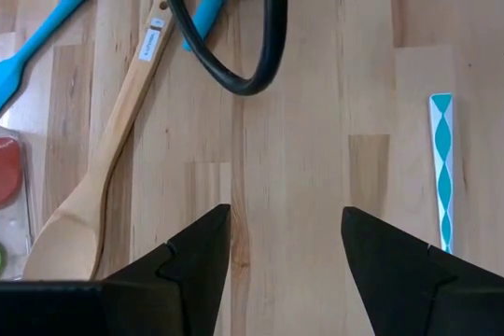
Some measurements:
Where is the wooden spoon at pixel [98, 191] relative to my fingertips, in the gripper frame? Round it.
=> You'd move 0.15 meters to the left, 0.05 meters down and 0.14 meters forward.
